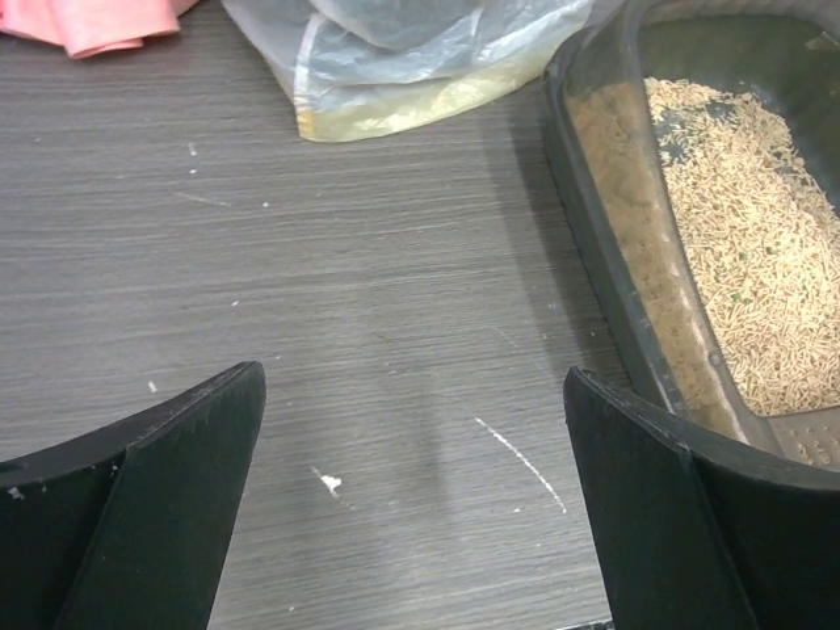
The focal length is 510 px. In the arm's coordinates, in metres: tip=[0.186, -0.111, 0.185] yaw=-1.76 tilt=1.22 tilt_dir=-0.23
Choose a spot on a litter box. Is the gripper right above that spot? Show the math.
Litter box: at (771, 51)
Spot straight below the gripper: (377, 437)
Error right in the image ≈ 0.288 m
Error up in the image ≈ 0.291 m
Image right, in the arm's axes = (cos(yaw), sin(yaw)) = (cos(-1.76), sin(-1.76)) = (-0.188, -0.982)
Image up, in the arm's axes = (-sin(yaw), cos(yaw)) = (0.982, -0.188)
Move = error right × image right + error up × image up = 0.288 × (-0.188, -0.982) + 0.291 × (0.982, -0.188) = (0.232, -0.338) m
Target = tip + move = (0.186, -0.111) + (0.232, -0.338) = (0.418, -0.449) m
Distance to move = √(0.232² + (-0.338)²) = 0.410 m
Lined up (within 0.02 m)? 0.410 ≥ 0.02, so no
